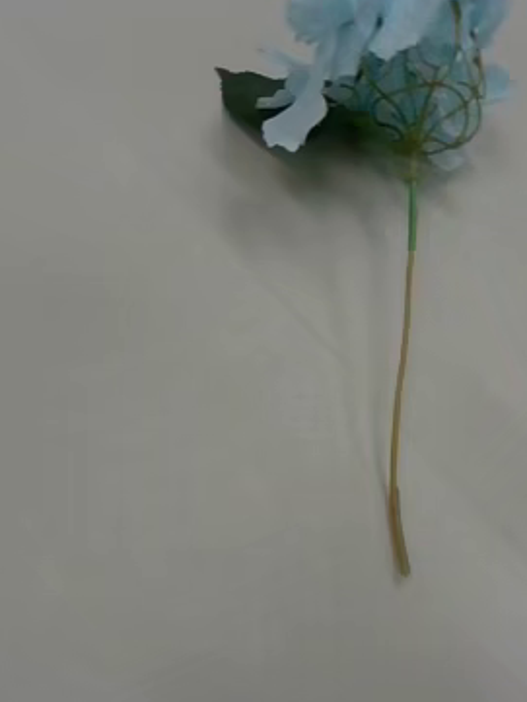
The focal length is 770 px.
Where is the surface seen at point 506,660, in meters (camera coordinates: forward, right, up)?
(0.301, 0.100, -0.128)

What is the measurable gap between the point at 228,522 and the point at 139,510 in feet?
0.116

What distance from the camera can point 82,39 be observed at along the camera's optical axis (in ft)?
1.418

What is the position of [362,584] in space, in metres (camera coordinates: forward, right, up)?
(0.303, 0.040, -0.095)

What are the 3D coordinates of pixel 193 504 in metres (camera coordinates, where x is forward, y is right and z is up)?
(0.302, -0.027, -0.061)

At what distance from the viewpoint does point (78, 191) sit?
37.3cm

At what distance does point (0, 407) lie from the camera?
30.3cm

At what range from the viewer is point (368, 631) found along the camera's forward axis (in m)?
0.293

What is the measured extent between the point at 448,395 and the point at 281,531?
0.380 feet

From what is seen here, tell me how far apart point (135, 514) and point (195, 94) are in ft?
0.816

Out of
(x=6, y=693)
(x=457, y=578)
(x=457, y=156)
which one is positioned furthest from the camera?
(x=457, y=156)

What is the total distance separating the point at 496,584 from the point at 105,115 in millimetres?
300

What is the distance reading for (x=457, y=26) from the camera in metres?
0.374

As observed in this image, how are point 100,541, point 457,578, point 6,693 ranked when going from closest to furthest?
1. point 6,693
2. point 100,541
3. point 457,578

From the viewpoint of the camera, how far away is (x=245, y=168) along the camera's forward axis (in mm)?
413

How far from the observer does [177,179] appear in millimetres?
395

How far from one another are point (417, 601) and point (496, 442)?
9.5 centimetres

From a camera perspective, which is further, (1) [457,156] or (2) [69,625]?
(1) [457,156]

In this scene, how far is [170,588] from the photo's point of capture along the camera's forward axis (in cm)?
28.2

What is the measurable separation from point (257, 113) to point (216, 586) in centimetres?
26.5

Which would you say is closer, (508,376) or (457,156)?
(508,376)

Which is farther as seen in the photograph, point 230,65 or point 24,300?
point 230,65

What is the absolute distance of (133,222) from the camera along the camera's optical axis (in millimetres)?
372
